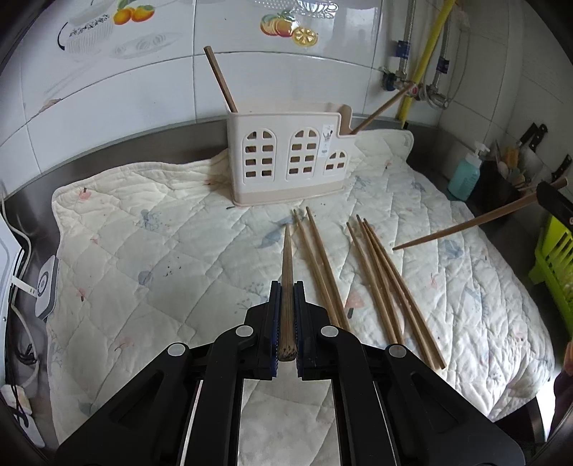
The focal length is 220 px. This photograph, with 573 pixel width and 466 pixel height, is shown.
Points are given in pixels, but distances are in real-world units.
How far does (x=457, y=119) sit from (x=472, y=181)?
0.206 meters

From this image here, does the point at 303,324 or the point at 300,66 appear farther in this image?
the point at 300,66

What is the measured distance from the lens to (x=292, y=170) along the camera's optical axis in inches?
12.18

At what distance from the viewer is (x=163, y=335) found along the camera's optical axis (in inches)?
6.99

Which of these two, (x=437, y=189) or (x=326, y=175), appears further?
(x=437, y=189)

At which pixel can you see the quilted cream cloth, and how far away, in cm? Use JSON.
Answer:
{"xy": [143, 233], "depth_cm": 26.6}

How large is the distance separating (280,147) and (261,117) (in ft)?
0.164

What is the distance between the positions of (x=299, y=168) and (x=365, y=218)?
128 millimetres

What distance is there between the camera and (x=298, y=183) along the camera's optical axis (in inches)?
13.00

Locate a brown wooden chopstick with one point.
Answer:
[287, 265]

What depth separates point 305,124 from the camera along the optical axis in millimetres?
260

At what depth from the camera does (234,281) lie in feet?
0.766

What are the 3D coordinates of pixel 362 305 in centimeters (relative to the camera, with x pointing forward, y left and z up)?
(22.4, -8.1, -8.1)

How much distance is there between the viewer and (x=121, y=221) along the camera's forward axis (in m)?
0.277

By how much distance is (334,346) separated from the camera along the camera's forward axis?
72 mm

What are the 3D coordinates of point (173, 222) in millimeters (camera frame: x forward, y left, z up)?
(289, 166, 14)

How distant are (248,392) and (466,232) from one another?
442 mm

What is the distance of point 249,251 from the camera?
0.873 feet
